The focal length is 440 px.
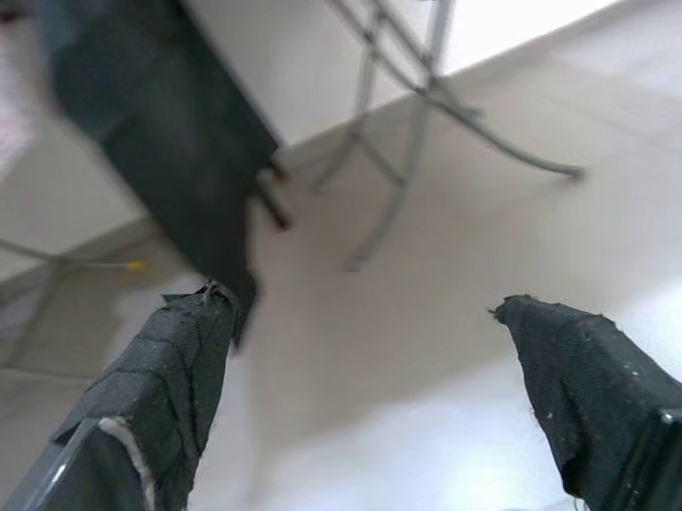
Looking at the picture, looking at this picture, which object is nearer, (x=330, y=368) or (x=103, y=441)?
(x=103, y=441)

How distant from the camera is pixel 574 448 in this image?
74 mm

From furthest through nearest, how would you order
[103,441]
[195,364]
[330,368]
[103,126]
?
1. [330,368]
2. [103,126]
3. [195,364]
4. [103,441]

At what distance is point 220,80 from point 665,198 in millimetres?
985

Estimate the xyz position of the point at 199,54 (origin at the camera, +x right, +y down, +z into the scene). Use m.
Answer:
(-0.322, -0.432, 0.939)

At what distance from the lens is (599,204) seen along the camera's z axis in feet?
2.914

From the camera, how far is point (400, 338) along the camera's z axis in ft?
2.704

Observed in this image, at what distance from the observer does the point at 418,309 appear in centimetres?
85.1

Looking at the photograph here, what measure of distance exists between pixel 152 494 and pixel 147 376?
0.018 metres

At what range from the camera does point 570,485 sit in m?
0.075

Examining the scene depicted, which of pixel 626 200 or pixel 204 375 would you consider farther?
pixel 626 200

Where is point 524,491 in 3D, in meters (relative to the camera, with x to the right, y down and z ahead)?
(0.238, 0.321, 0.575)

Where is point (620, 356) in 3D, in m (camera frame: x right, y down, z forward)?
(0.043, 0.016, 0.067)

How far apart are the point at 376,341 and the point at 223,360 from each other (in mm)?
762

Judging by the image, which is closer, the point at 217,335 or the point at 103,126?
the point at 217,335

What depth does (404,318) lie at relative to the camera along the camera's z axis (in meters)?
0.846

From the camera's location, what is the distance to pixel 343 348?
846 millimetres

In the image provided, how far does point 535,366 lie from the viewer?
0.292 ft

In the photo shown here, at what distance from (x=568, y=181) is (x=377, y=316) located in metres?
0.532

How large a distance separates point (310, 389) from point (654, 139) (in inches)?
36.82

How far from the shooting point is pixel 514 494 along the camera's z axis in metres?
0.576

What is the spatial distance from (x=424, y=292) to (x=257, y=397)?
15.30 inches

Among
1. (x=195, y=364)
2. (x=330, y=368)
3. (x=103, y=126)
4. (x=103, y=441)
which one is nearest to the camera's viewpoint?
(x=103, y=441)
